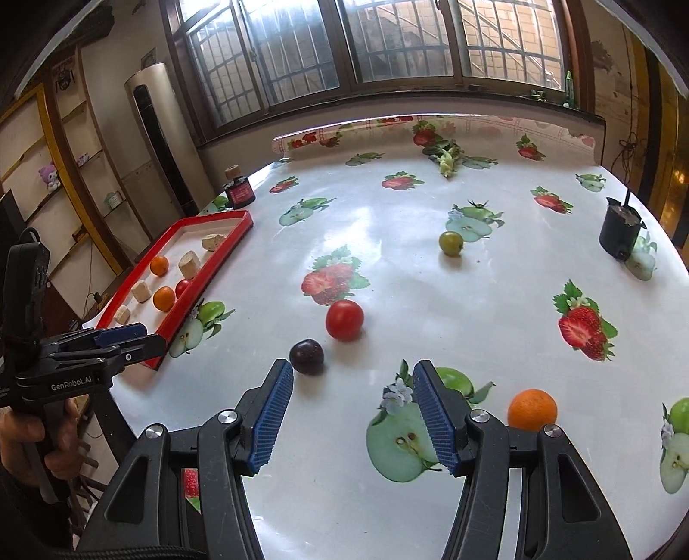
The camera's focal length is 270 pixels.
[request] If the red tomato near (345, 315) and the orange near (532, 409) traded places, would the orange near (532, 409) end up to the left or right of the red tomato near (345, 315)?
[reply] left
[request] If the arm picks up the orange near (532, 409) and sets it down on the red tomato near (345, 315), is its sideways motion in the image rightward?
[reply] no
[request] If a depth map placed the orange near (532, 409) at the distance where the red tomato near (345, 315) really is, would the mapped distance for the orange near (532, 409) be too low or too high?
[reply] too high
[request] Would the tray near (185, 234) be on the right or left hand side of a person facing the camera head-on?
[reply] right
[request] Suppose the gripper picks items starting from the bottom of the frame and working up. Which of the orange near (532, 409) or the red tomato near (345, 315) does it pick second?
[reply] the red tomato
